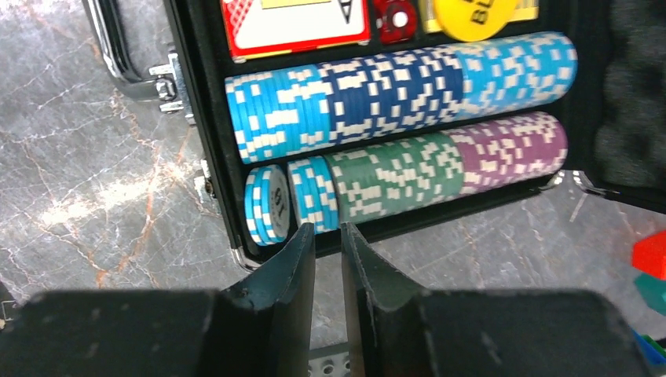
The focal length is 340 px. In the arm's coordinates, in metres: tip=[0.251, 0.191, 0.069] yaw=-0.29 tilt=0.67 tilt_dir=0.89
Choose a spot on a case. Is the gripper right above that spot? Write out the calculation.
Case: pixel (576, 17)
Going straight down, the gripper lands at: (320, 218)
Offset right in the picture ≈ 0.138 m
Offset up in the picture ≈ 0.096 m
Picture right, in the arm's axes = (cos(yaw), sin(yaw)) = (cos(-0.29), sin(-0.29)) = (0.958, -0.286)
Picture up, in the arm's axes = (-sin(yaw), cos(yaw)) = (0.286, 0.958)
Move = offset right × picture right + offset up × picture up = 0.138 × (0.958, -0.286) + 0.096 × (0.286, 0.958) = (0.160, 0.052) m
Goal = tip + move = (0.251, 0.191) + (0.160, 0.052) = (0.411, 0.243) m
Length of the move = √(0.160² + 0.052²) = 0.168 m
Lined up (within 0.02 m)? 0.168 ≥ 0.02, so no
